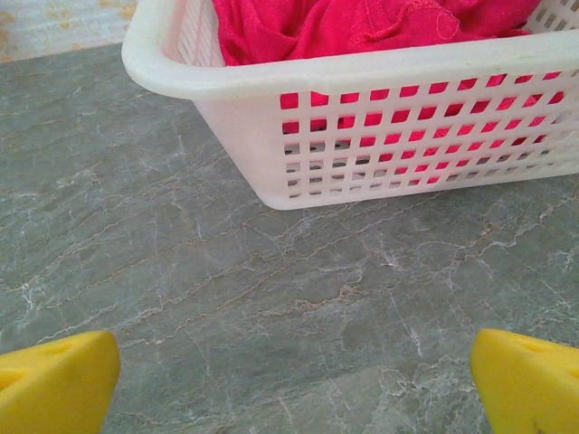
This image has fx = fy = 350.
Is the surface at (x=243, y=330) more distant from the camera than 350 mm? Nope
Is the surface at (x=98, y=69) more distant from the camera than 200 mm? Yep
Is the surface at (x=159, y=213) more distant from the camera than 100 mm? Yep
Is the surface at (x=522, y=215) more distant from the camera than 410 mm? Nope
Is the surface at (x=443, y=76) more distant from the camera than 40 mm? Yep
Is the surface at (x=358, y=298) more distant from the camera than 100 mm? Yep
